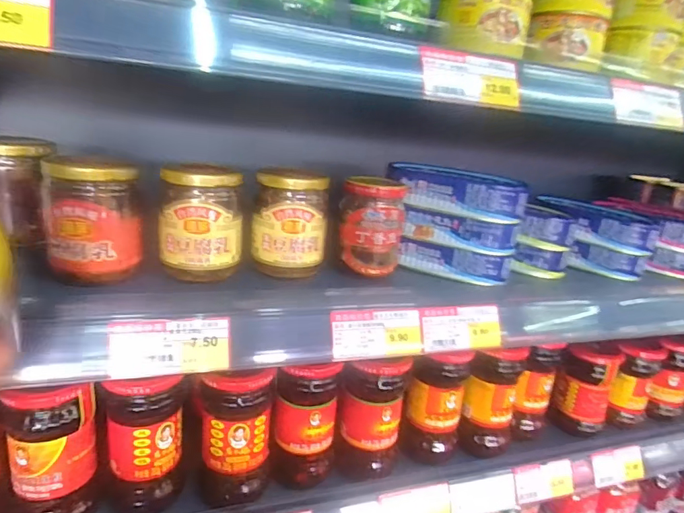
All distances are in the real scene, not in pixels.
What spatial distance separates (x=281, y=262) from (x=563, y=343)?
0.353m

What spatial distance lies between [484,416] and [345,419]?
15.7 cm

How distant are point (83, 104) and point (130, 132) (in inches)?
2.50

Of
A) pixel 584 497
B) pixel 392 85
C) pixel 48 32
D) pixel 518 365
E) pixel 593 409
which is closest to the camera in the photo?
pixel 48 32

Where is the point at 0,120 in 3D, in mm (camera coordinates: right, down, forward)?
(-418, -167, 559)

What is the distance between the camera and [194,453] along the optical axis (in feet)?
1.423

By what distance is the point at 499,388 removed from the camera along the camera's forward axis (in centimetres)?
48.5

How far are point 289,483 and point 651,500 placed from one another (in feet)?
2.003

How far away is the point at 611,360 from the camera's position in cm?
54.4

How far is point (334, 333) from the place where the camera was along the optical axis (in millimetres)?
358

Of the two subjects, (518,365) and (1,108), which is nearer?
(518,365)

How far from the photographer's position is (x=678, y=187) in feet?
2.411

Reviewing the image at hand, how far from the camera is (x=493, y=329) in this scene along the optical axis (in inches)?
16.00

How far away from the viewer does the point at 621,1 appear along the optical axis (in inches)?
16.11

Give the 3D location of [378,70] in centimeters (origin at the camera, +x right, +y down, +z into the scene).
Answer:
(2.5, -12.7, 31.3)

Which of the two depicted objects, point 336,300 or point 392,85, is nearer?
point 392,85

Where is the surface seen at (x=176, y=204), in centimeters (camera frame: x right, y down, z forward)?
(-12.9, -4.0, 35.5)

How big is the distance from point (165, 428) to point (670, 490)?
0.772 metres

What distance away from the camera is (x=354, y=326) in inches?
14.34

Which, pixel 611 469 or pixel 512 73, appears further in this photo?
pixel 611 469

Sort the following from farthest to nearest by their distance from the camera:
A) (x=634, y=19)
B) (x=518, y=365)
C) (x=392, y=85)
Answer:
(x=518, y=365)
(x=634, y=19)
(x=392, y=85)

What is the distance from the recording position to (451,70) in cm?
31.5

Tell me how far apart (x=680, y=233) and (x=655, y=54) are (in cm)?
25.1
